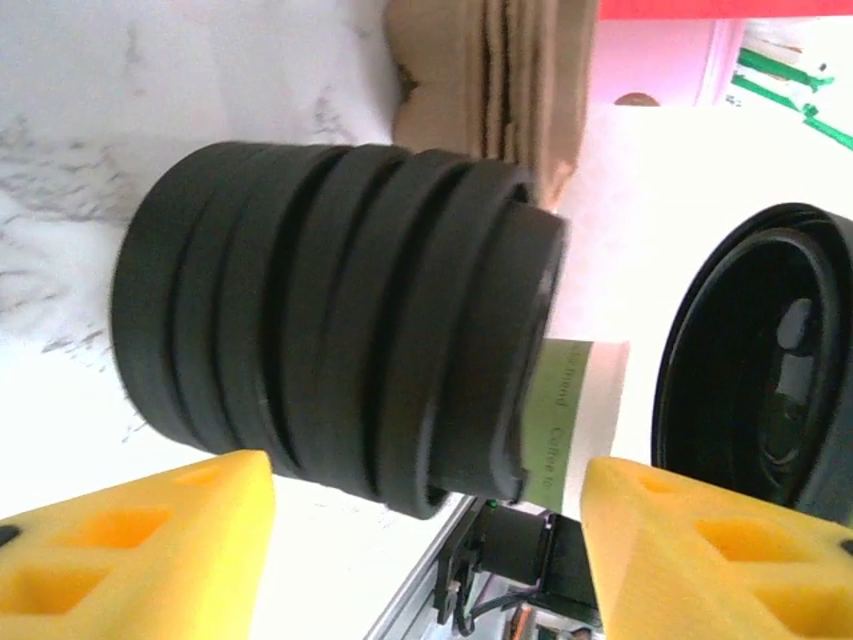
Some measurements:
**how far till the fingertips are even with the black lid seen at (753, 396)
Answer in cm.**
4.4 centimetres

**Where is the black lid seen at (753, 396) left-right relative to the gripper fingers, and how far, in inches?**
3.4 inches to the right

